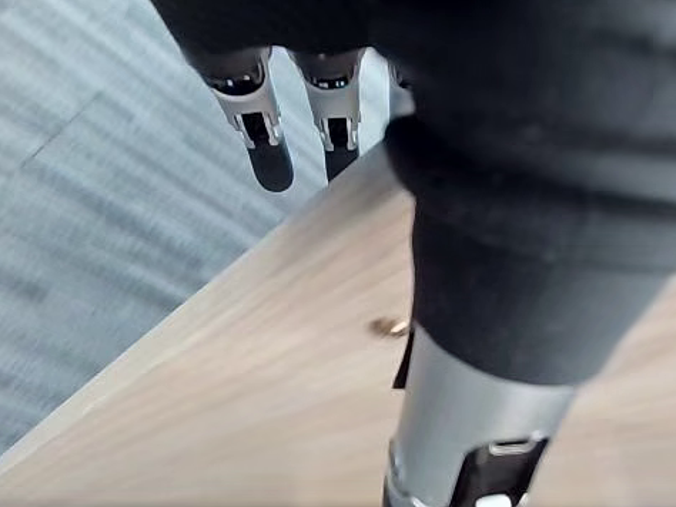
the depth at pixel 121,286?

0.74 metres

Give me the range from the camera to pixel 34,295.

0.65 metres

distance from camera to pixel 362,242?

0.13 metres

